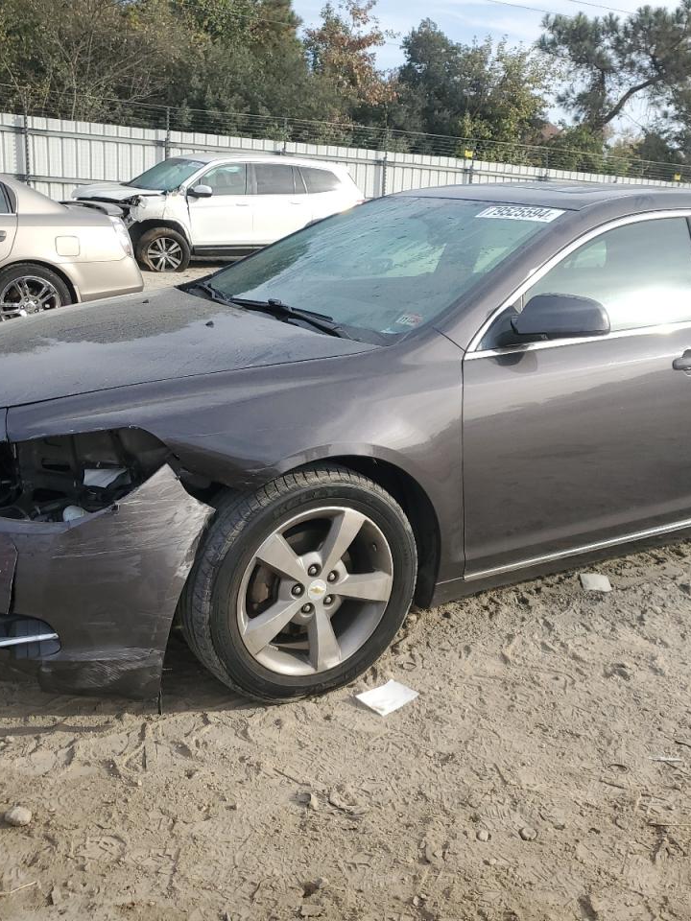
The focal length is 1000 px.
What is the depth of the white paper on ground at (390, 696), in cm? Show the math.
Endpoints: (355, 696), (418, 695)
Real size ~ 21.3 cm
Size in the image = sqrt((418 - 355)**2 + (696 - 695)**2) = 63 px
Distance = focal length * real size / size in the image = 1000 * 21.3 / 63 = 338.1 cm
